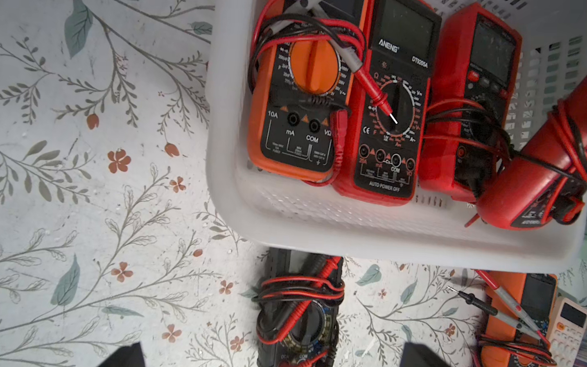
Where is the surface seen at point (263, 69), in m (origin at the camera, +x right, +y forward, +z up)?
(-0.023, 0.210, 0.079)

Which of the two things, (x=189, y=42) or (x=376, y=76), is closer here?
(x=189, y=42)

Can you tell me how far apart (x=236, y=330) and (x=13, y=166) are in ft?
0.669

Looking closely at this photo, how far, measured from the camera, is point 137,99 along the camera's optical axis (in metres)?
0.207

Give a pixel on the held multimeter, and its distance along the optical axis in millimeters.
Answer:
(555, 141), 213 millimeters

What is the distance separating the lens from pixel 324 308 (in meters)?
0.238

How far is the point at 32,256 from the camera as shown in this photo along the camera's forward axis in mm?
173

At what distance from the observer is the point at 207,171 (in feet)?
0.431

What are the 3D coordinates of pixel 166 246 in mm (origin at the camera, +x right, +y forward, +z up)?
(-104, 212, -48)

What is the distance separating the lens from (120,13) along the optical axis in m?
0.203

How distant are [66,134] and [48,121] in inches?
0.51

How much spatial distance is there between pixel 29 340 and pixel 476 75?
1.403ft

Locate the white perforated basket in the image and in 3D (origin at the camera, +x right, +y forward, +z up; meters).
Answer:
(385, 246), at (0.056, 0.176, -0.037)

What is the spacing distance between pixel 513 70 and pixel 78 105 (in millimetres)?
404

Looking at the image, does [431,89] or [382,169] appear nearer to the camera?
[382,169]

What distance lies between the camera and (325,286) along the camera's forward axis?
237mm

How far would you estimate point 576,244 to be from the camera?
10.77 inches

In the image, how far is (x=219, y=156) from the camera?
0.132 m

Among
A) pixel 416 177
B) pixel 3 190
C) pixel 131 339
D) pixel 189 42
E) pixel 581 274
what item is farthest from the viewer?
pixel 581 274
